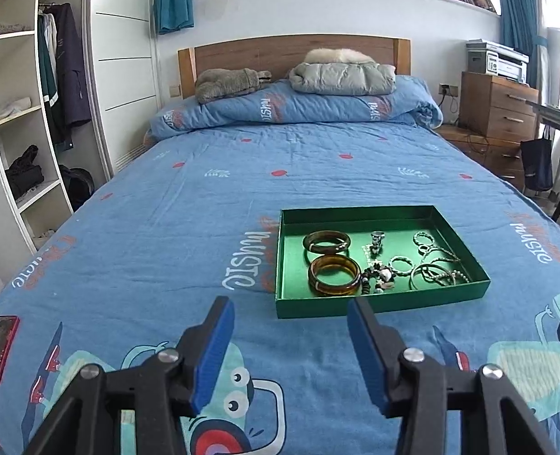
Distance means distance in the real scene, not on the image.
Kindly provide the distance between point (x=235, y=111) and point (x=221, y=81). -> My estimate is 193 millimeters.
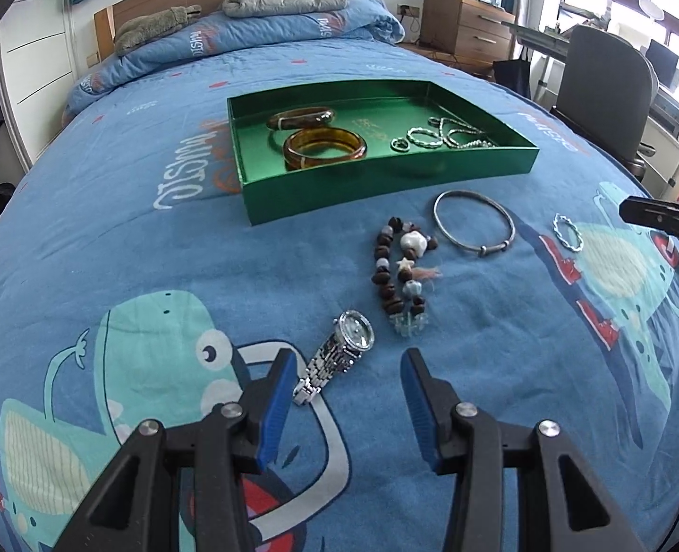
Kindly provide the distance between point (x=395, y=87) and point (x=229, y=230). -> My estimate is 328 millimeters.
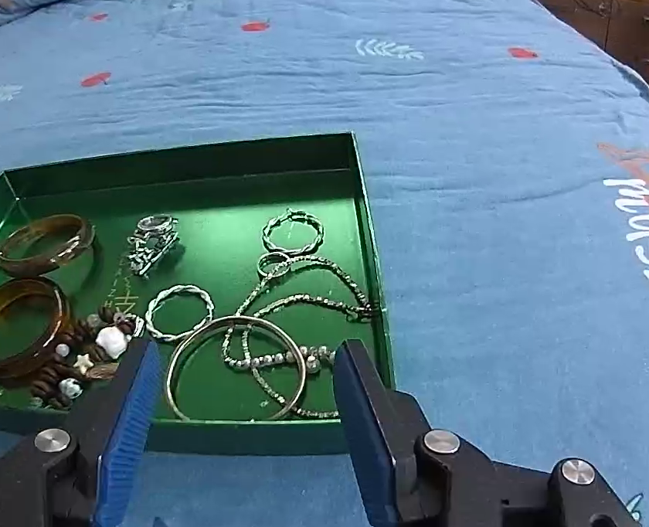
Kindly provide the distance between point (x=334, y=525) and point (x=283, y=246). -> My estimate is 175 millimeters.
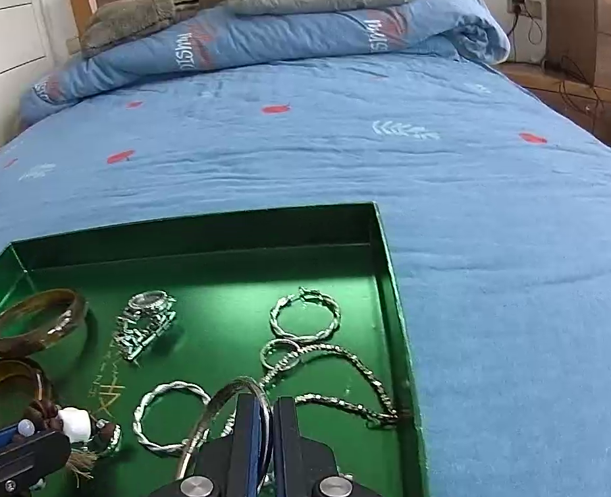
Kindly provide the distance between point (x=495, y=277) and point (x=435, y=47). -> My estimate is 1043 millimeters.
